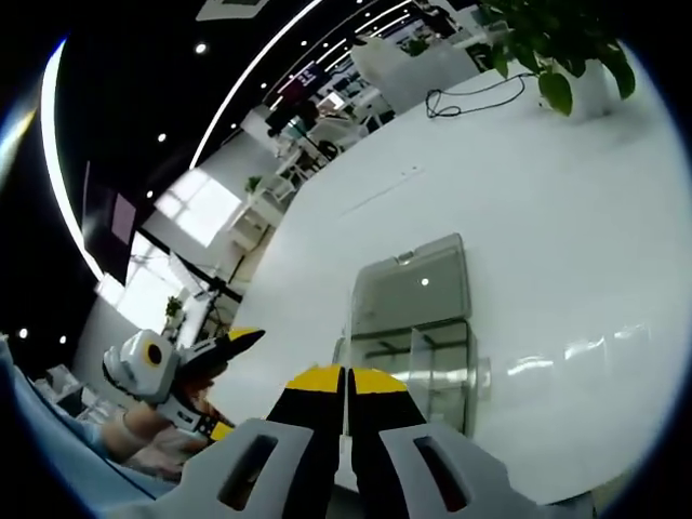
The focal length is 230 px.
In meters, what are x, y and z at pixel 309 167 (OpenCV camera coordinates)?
(-0.661, -1.759, 3.813)

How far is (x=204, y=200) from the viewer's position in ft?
14.767

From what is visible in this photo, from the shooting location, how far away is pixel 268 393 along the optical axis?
38.3cm

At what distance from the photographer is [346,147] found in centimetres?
210.4

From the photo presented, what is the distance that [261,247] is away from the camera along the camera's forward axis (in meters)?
4.324

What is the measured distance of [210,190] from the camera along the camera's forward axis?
4628 millimetres

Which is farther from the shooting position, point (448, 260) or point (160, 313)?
point (160, 313)

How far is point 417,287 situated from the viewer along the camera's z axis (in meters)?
0.268

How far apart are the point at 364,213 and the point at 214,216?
522.5 centimetres

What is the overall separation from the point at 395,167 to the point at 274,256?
529 mm

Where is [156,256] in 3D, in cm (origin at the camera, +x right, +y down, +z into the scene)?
(-399.4, -17.4, 358.1)

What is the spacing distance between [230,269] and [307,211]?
4.476 metres

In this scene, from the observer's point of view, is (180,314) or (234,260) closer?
(180,314)

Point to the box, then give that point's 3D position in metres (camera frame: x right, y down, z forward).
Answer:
(416, 324), at (0.070, 0.059, 0.215)

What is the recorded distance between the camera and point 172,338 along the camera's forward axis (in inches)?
82.28

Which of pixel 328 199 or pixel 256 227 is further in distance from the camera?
pixel 256 227

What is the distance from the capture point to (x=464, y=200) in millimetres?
324

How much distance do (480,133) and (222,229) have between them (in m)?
5.356
